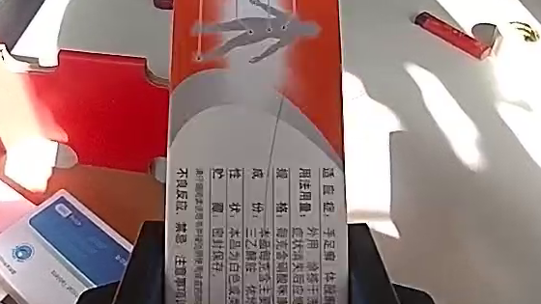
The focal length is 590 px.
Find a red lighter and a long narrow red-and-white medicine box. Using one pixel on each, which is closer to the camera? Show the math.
Red lighter: at (450, 35), depth: about 53.5 cm
Long narrow red-and-white medicine box: at (257, 192), depth: about 10.6 cm
Comparison: 10.6 < 53.5
Closer: long narrow red-and-white medicine box
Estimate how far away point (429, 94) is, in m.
0.47
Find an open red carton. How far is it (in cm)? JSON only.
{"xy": [78, 96], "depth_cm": 35.0}
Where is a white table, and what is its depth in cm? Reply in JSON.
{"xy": [503, 115], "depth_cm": 45.7}
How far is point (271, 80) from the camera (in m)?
0.11
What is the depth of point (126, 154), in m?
0.38
